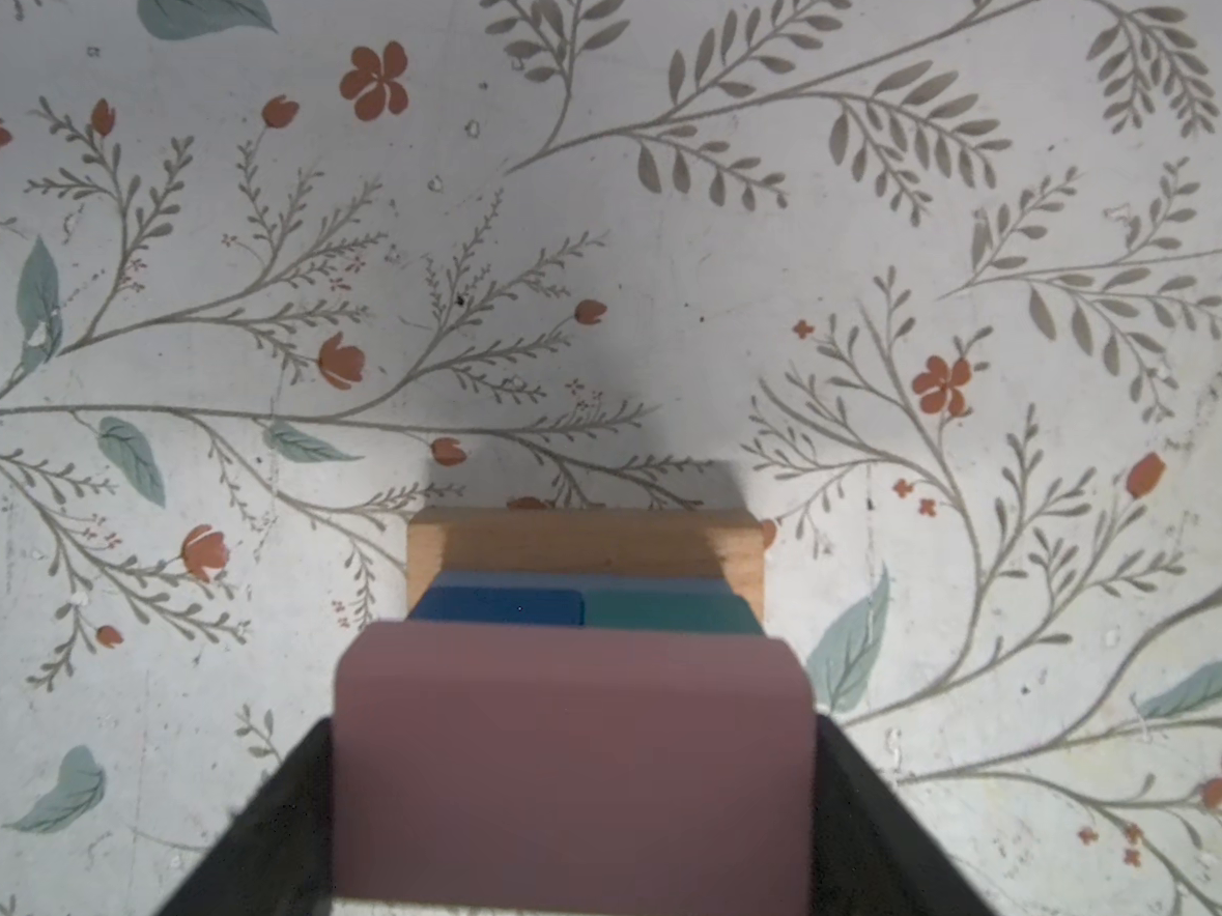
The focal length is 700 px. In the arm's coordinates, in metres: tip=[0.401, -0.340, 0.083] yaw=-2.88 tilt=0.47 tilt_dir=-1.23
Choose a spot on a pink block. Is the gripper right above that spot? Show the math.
Pink block: at (571, 800)
Spot straight below the gripper: (563, 762)
Error right in the image: about 0.001 m
Error up in the image: about 0.000 m
Image right, in the arm's axes = (cos(yaw), sin(yaw)) = (cos(-2.88), sin(-2.88)) = (-0.966, -0.259)
Image up, in the arm's axes = (-sin(yaw), cos(yaw)) = (0.259, -0.966)
Move = error right * image right + error up * image up = 0.001 * (-0.966, -0.259) + 0.000 * (0.259, -0.966) = (-0.001, 0.000) m
Goal = tip + move = (0.401, -0.340) + (-0.001, 0.000) = (0.400, -0.340) m
Length of the move = sqrt((-0.001)^2 + 0.000^2) = 0.001 m
Lined up (within 0.02 m)? 0.001 < 0.02, so yes
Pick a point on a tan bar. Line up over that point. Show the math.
Tan bar: at (587, 546)
Spot straight below the gripper: (563, 762)
Error right in the image: about 0.003 m
Error up in the image: about 0.014 m
Image right, in the arm's axes = (cos(yaw), sin(yaw)) = (cos(-2.88), sin(-2.88)) = (-0.966, -0.259)
Image up, in the arm's axes = (-sin(yaw), cos(yaw)) = (0.259, -0.966)
Move = error right * image right + error up * image up = 0.003 * (-0.966, -0.259) + 0.014 * (0.259, -0.966) = (0.001, -0.014) m
Goal = tip + move = (0.401, -0.340) + (0.001, -0.014) = (0.402, -0.354) m
Length of the move = sqrt(0.001^2 + (-0.014)^2) = 0.014 m
Already lined up (within 0.02 m)? 0.014 < 0.02, so yes
